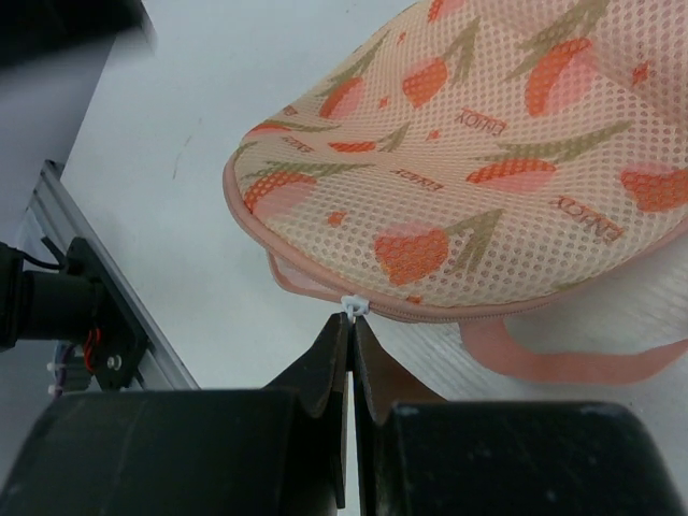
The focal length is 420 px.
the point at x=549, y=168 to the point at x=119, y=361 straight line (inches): 14.8
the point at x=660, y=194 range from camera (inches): 4.9
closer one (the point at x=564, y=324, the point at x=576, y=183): point at x=576, y=183
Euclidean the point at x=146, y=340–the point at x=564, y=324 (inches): 13.1
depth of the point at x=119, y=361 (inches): 14.6
